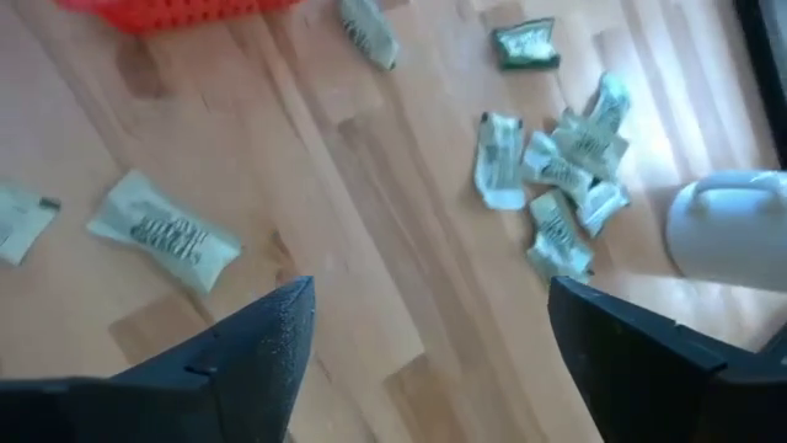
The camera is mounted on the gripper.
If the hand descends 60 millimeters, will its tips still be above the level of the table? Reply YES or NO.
YES
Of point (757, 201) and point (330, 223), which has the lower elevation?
point (330, 223)
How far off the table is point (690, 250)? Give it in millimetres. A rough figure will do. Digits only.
20
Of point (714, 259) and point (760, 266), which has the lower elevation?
point (714, 259)
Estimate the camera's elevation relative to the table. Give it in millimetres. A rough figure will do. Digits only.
221
